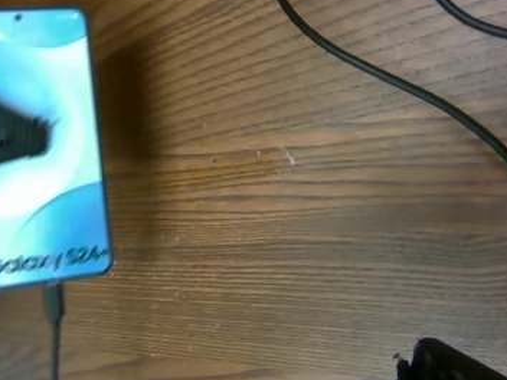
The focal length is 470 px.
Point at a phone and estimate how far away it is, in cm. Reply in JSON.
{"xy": [19, 52], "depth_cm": 25.5}
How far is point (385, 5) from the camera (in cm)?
26.2
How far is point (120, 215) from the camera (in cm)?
37.3
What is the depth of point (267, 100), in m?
0.303
